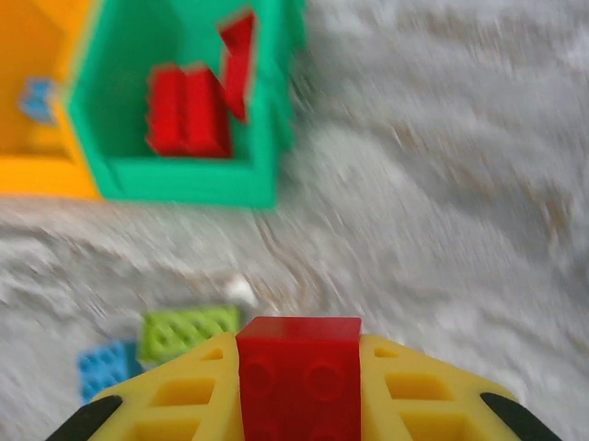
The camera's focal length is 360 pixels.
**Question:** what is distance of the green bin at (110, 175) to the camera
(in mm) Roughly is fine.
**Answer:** About 226 mm.

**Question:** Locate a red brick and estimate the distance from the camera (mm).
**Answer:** (300, 377), 75 mm

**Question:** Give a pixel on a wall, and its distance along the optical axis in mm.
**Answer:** I can't see the wall here.

